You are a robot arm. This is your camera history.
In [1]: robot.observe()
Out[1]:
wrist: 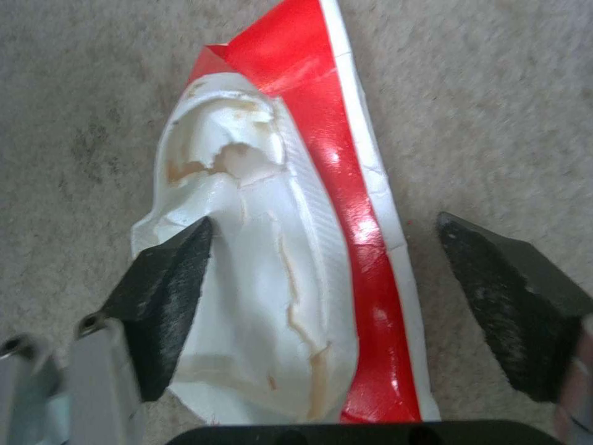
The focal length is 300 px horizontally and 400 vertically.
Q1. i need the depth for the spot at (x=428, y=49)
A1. 126 millimeters

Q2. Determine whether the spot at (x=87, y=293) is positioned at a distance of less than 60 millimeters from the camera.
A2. No

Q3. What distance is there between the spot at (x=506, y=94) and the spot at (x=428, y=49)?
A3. 34 millimeters

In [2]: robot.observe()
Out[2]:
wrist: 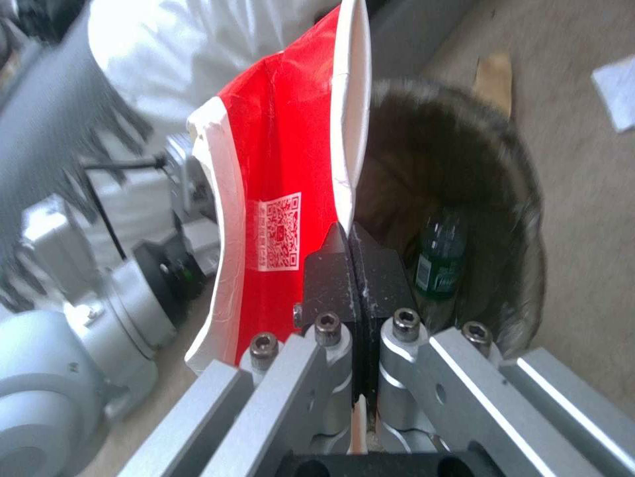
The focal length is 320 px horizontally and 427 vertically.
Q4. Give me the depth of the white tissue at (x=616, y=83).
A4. 664 millimeters

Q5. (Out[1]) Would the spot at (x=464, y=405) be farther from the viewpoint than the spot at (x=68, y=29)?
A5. No

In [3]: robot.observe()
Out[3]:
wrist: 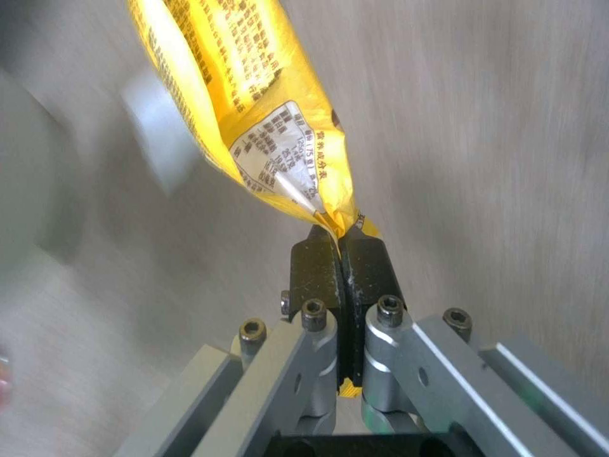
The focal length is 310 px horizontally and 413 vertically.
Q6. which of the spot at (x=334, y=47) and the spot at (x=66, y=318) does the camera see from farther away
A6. The spot at (x=66, y=318)

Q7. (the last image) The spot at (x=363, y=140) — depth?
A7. 377 millimeters

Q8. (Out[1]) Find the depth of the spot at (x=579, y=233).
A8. 115 millimeters

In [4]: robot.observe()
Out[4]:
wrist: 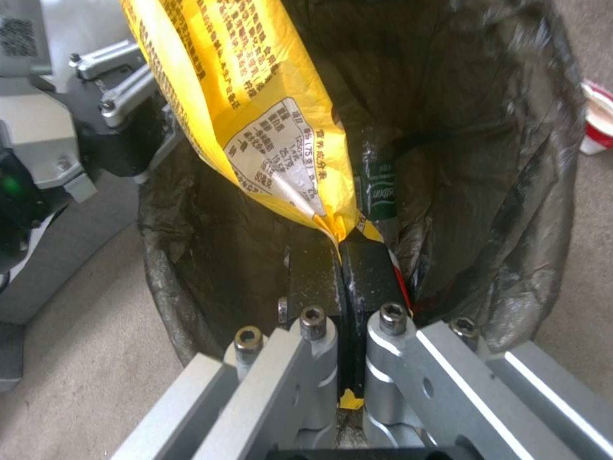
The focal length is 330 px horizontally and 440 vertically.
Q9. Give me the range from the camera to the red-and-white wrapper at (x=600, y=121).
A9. 427 millimeters

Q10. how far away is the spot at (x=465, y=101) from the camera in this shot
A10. 266 millimeters

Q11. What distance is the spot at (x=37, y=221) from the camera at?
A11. 185 millimeters

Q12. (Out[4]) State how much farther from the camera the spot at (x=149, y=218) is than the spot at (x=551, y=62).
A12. 60 millimeters

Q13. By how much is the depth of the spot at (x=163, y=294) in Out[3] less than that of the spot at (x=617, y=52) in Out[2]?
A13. 249 millimeters

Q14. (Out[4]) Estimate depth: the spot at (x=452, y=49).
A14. 246 millimeters

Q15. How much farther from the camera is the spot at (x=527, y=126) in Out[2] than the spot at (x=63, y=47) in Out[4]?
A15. 262 millimeters

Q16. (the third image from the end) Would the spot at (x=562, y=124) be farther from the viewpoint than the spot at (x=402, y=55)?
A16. No

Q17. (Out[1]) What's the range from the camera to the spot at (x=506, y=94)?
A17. 121 millimeters

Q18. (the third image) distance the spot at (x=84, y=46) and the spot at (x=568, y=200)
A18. 793 millimeters

